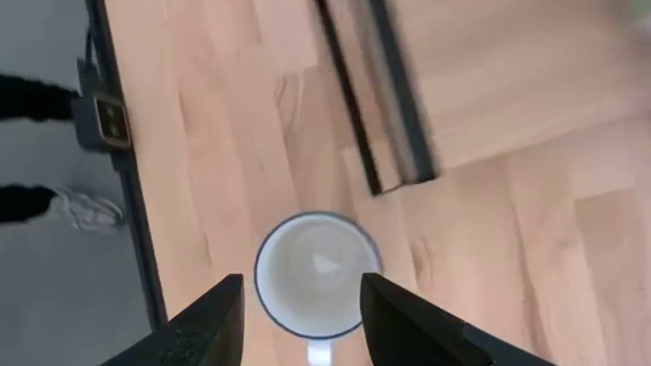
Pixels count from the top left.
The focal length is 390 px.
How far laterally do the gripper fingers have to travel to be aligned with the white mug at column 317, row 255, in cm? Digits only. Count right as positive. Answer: 2.1
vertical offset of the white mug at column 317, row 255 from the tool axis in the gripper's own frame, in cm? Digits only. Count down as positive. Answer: 5.8
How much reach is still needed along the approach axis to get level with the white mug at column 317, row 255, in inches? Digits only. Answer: 5.6
